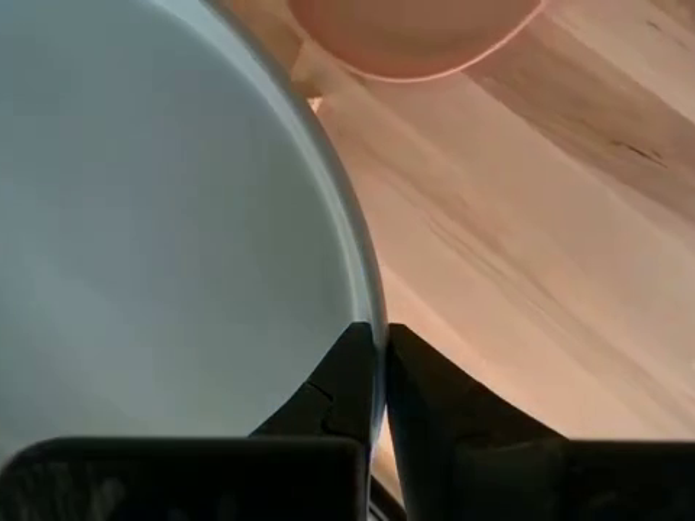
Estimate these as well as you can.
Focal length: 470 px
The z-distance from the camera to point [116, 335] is 0.15 m.
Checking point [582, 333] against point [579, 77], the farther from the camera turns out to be point [582, 333].
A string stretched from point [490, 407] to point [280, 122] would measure 0.07 m.
